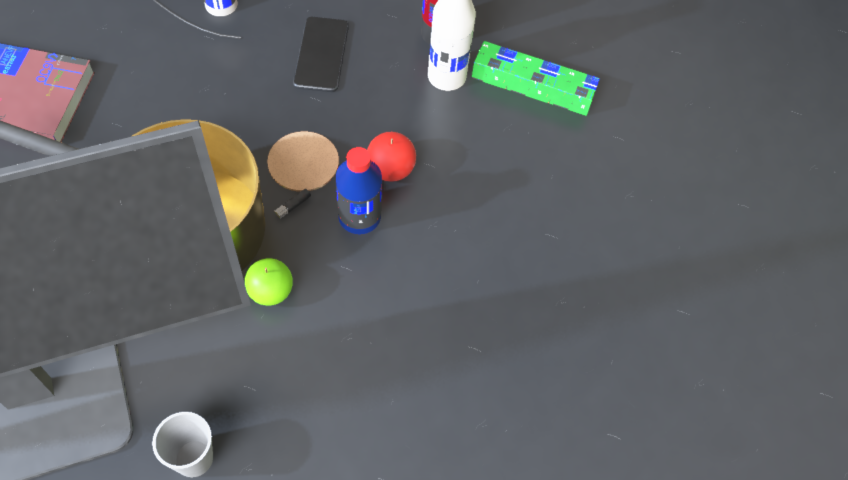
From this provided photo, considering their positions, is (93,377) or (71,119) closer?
(93,377)

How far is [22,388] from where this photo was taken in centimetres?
104.6

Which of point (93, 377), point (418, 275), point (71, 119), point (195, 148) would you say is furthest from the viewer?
point (71, 119)

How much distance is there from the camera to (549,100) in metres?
1.36

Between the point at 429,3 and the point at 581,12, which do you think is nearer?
the point at 429,3

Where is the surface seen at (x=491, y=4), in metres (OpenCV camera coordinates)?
(0.111, -0.388, 1.460)

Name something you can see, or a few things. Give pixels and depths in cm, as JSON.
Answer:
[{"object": "box", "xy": [535, 78], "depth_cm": 133.9}, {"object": "bottle", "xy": [359, 192], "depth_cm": 114.6}]

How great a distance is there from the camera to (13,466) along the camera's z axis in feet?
3.44

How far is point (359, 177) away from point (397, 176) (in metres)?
0.12

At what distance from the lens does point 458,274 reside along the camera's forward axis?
121.5cm

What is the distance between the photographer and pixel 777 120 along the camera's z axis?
1.37 m

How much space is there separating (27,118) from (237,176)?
31.4 cm

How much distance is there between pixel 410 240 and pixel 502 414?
0.903 feet

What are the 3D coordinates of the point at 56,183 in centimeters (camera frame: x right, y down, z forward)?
(-30.4, -4.7, 73.2)

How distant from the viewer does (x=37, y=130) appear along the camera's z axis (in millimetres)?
1258

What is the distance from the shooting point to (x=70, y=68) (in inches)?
51.76

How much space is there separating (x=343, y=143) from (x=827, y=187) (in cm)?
72.3

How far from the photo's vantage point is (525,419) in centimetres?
112.0
